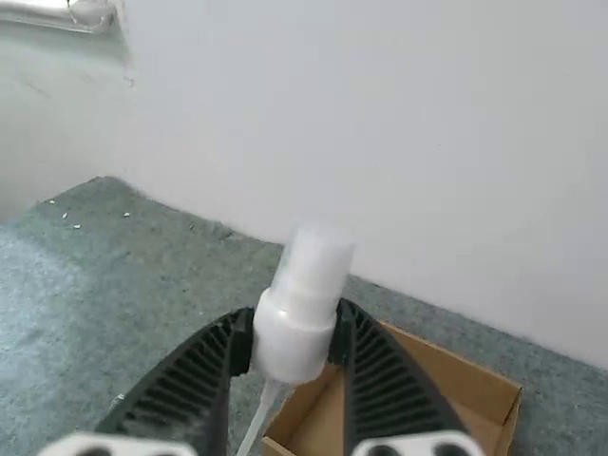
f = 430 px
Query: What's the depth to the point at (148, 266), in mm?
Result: 611
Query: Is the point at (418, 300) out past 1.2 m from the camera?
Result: No
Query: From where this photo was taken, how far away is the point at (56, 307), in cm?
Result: 53
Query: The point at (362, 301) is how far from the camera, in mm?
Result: 581
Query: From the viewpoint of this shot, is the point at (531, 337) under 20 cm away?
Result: No
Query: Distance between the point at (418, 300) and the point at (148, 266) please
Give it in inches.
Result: 15
